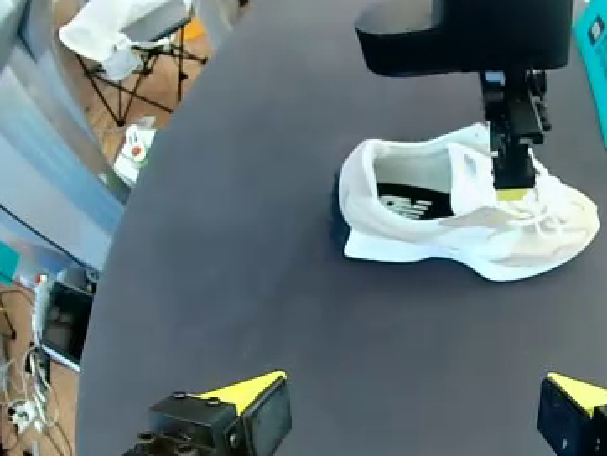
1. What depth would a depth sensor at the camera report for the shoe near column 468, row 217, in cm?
26.4 cm
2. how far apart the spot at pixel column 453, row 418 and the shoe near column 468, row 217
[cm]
19.4 cm
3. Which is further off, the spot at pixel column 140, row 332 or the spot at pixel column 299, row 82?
the spot at pixel column 299, row 82
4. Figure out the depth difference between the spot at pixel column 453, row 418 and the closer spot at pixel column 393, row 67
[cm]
11.0 cm
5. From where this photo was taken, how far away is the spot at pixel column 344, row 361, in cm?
32.0 cm
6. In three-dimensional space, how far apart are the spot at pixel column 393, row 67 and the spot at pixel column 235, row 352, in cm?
29.2 cm
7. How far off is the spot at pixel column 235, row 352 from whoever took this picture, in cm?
33.9 cm
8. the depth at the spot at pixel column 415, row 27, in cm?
15.0 cm
